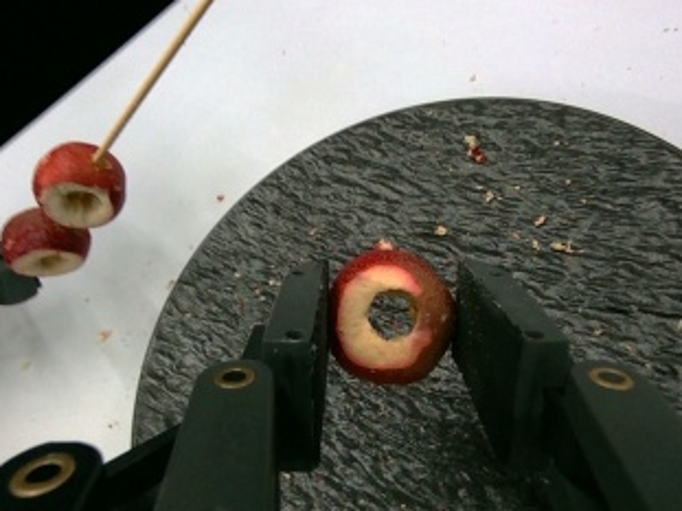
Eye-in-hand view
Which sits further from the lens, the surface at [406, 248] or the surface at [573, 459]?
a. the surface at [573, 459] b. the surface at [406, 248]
b.
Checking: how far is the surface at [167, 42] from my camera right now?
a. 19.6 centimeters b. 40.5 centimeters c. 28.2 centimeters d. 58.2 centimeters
b.
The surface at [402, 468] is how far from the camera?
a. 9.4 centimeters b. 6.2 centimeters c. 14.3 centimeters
c.
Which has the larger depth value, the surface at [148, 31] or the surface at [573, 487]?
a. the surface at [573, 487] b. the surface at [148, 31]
b.
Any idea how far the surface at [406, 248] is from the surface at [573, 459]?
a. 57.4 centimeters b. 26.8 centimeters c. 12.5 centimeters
c.
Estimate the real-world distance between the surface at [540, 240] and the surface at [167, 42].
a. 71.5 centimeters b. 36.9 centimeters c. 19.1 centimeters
b.
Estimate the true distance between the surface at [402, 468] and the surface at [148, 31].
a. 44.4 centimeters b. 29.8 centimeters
a.
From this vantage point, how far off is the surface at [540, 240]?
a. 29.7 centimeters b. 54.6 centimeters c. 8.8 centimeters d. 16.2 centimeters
d.
